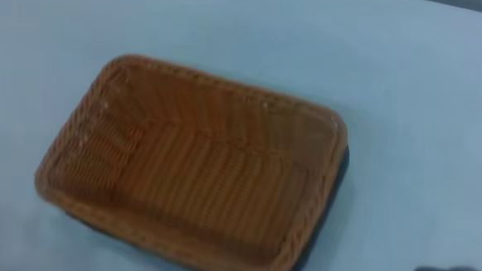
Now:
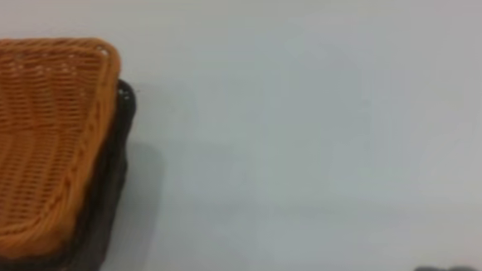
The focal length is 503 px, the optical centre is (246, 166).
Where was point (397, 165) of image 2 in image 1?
out of view
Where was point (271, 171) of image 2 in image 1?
[444, 255]
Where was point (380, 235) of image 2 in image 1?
out of view
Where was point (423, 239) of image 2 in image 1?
out of view
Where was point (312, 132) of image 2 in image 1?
out of view
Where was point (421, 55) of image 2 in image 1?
out of view
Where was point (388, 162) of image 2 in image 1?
out of view
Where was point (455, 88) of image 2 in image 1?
out of view
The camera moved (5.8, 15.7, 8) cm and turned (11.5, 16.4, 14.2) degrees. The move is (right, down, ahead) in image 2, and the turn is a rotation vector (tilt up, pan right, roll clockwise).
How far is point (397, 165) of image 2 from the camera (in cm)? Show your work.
In image 1: out of view, so can't triangulate
Depth by eye ~ 44.3 cm
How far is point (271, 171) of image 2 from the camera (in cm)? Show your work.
In image 1: (444, 255)
Lens distortion: small
With the camera's turn undone = (444, 255) rotated by (-11.5, -16.4, -14.2) degrees = (324, 319)
Shift in y = 319 - 171 = 148 px
Pixels from centre = 319 - 166 = 153 px
Depth = (focal length * move down - pixels from centre * move ahead) / shift = (503 * 15.7 - 153 * 8) / 148 = (7897.1 - 1224) / 148 = 6673.1 / 148 = 45.1 cm
